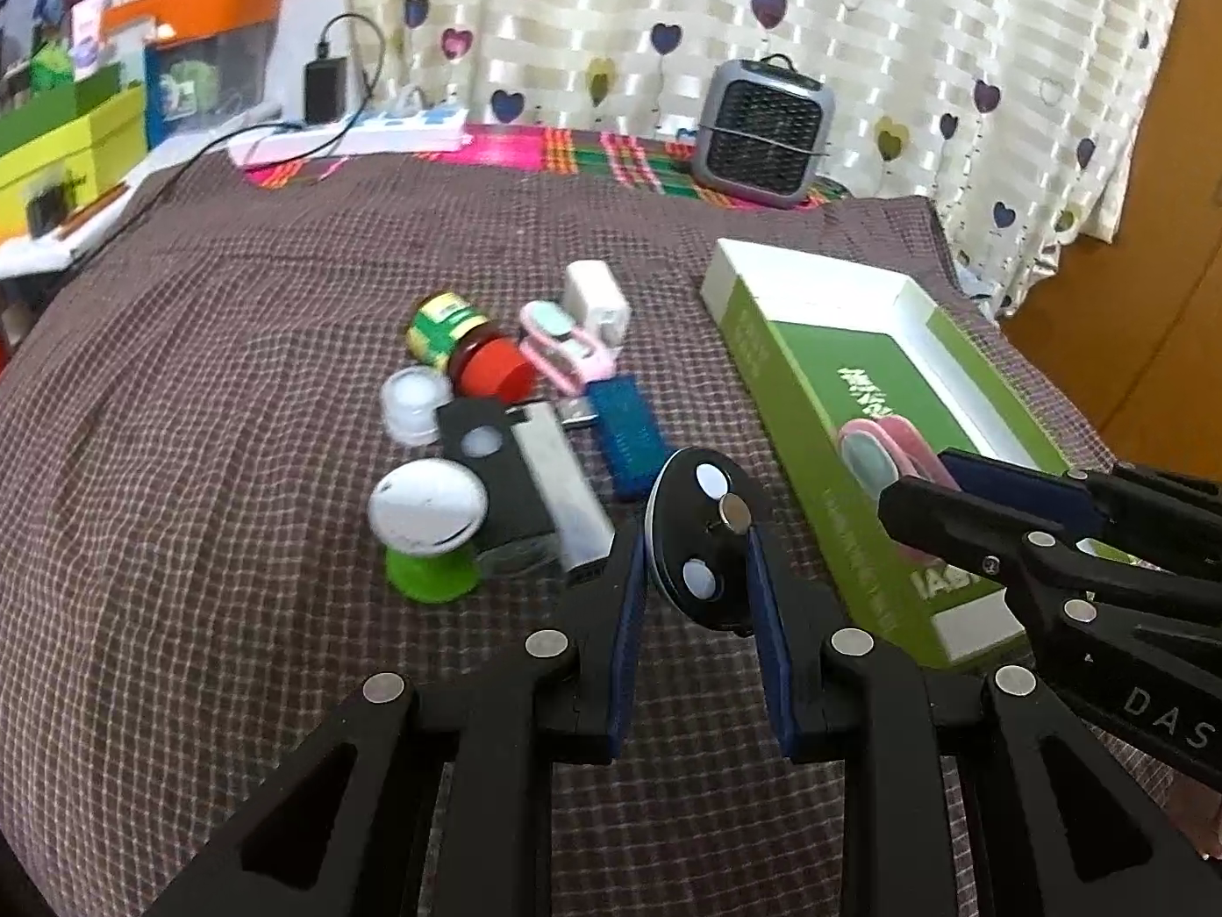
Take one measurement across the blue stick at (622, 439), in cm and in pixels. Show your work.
Real span: about 2.5 cm
Edges: (599, 447), (660, 427)
Span in pixels = sqrt((660 - 599)^2 + (447 - 427)^2) = 64 px
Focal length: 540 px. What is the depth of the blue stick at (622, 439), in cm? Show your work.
Depth = focal length * real span / span in pixels = 540 * 2.5 / 64 = 21.1 cm
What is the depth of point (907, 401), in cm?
28.6
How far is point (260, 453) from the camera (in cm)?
15.8
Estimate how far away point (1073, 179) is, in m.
0.750
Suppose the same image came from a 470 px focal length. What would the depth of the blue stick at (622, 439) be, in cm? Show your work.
Depth = focal length * real span / span in pixels = 470 * 2.5 / 64 = 18.4 cm
